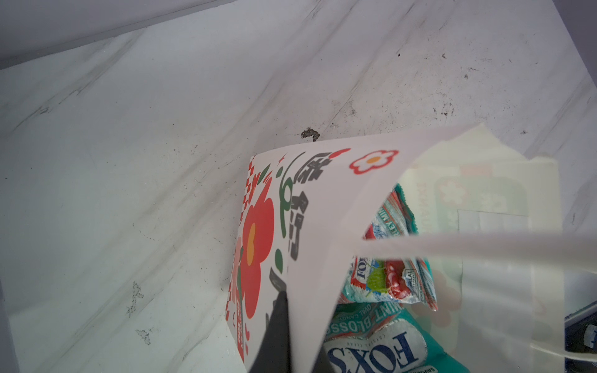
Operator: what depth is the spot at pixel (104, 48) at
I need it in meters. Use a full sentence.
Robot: From the lens, the spot at pixel (104, 48) is about 0.367 m away.
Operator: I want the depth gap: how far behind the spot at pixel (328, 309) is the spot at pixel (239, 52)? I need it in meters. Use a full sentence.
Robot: The range offset of the spot at pixel (239, 52) beyond the spot at pixel (328, 309) is 0.313 m.
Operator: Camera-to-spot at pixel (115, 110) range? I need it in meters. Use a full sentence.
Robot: The camera sees the spot at pixel (115, 110) at a depth of 0.356 m.
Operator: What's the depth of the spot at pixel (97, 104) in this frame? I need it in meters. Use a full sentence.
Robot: The distance between the lens and the spot at pixel (97, 104) is 0.355 m.
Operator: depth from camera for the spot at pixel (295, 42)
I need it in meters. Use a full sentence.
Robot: The camera sees the spot at pixel (295, 42) at a depth of 0.391 m.
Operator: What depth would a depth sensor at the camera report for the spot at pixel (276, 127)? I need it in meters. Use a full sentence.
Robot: The z-distance from the camera to the spot at pixel (276, 127) is 0.370 m.
